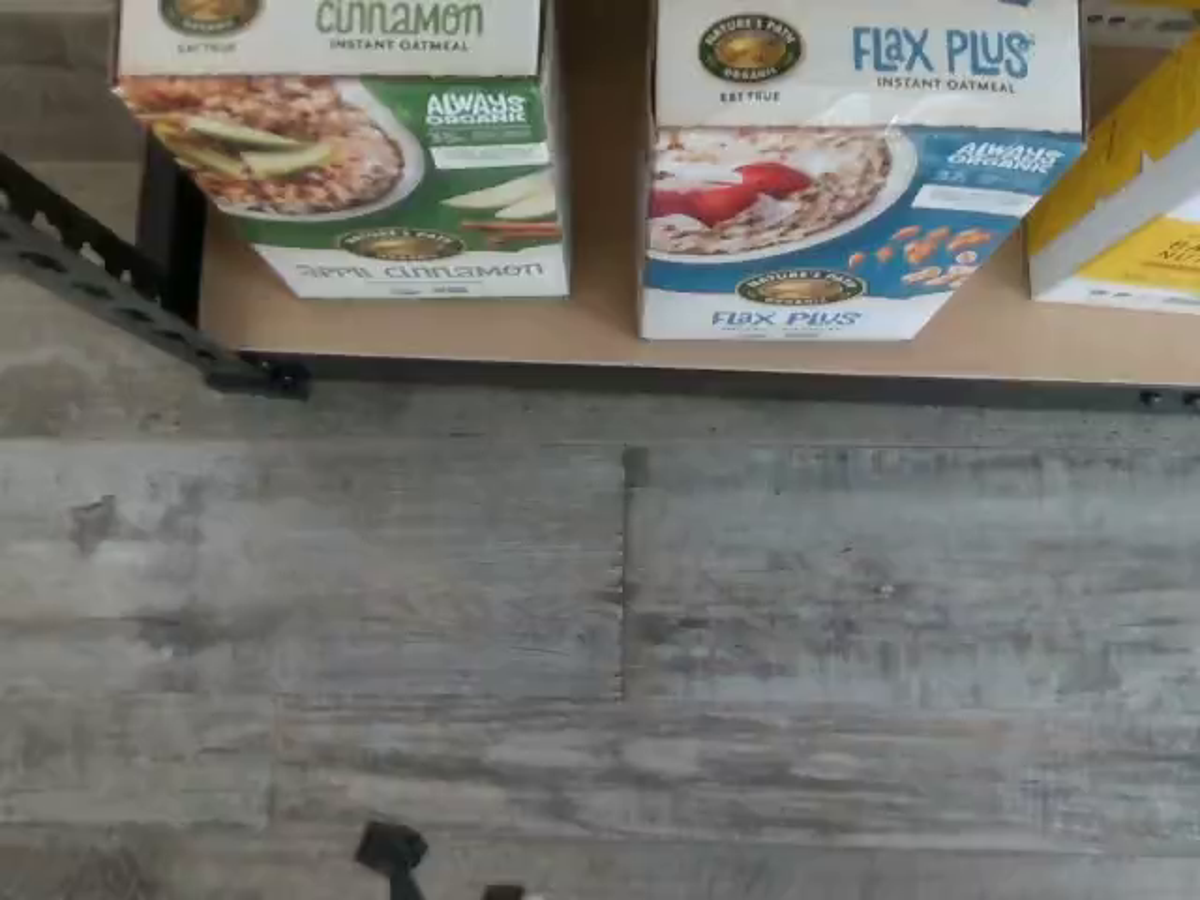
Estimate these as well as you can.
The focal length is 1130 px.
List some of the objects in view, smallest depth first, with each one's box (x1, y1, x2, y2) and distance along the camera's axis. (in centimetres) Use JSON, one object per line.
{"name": "blue oatmeal box", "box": [641, 0, 1084, 341], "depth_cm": 35.0}
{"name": "green oatmeal box", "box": [116, 0, 568, 300], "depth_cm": 36.0}
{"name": "yellow box", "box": [1028, 36, 1200, 313], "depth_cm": 43.3}

